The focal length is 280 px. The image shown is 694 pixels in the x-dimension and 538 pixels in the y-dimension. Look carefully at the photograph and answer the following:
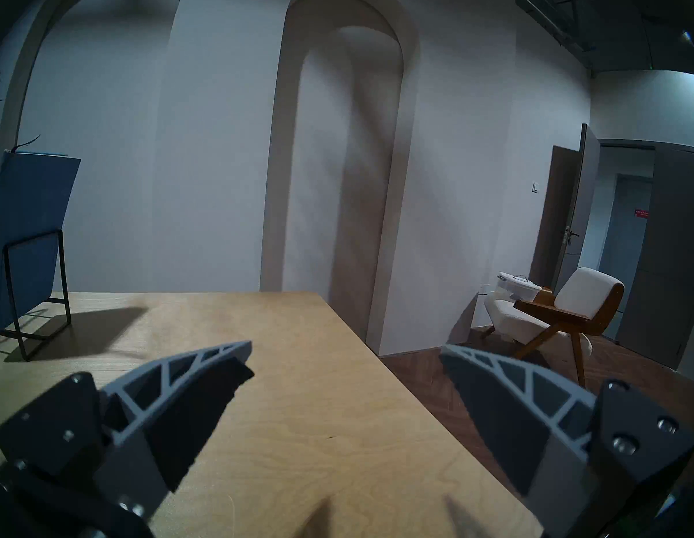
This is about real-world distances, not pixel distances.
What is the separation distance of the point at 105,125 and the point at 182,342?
138.0 centimetres

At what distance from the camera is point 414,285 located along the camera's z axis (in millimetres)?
1849

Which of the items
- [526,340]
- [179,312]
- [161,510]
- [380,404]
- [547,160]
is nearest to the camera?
[161,510]

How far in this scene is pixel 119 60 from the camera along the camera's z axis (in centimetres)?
101.5

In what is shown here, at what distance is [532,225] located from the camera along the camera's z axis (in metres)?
2.56

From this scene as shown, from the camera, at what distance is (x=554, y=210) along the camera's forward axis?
2674 millimetres

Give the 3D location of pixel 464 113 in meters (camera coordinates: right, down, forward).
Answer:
(0.750, -0.990, 1.673)

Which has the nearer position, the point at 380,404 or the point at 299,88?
the point at 380,404

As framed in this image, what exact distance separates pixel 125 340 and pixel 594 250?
18.105ft

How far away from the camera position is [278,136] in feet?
4.72

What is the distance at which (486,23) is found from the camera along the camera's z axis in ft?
5.18

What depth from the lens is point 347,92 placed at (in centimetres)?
153.0

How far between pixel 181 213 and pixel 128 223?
332 millimetres

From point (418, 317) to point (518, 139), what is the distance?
5.805 ft

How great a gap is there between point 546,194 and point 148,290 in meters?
3.34

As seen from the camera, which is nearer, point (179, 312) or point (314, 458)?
point (314, 458)

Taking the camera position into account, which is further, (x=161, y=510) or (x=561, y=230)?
(x=561, y=230)

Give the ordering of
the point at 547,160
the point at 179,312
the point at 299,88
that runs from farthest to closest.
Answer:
the point at 547,160 → the point at 299,88 → the point at 179,312

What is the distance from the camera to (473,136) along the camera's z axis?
174.5cm

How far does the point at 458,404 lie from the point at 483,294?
120.5 centimetres

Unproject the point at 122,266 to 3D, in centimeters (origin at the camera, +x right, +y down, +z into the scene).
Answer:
(-111.6, -1.2, 126.9)

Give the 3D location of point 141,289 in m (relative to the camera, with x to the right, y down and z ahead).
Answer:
(-1.053, 0.109, 1.333)

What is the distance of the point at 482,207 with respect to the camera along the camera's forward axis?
6.358ft
